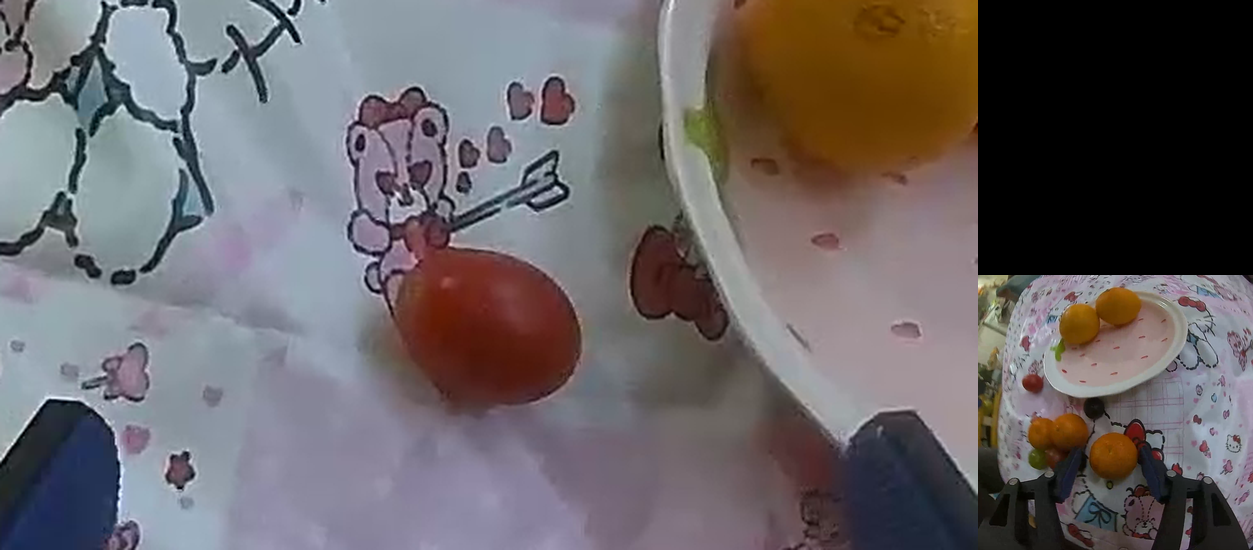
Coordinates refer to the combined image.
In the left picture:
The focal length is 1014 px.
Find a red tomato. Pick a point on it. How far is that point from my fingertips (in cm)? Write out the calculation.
Where the fingertips would meet: at (475, 410), depth ≈ 13.1 cm
Red tomato: at (485, 323), depth ≈ 19.4 cm
Ahead = object depth - fingertip depth = 19.4 - 13.1 = 6.3 cm
Right of the fingertips ≈ 0.2 cm
Down from the fingertips ≈ -0.1 cm
Distance = √(ahead² + right² + down²) = √(6.3² + 0.2² + (-0.1)²) = 6.3 cm
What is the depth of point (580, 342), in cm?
20.6
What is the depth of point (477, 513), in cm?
19.8
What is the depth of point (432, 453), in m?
0.20
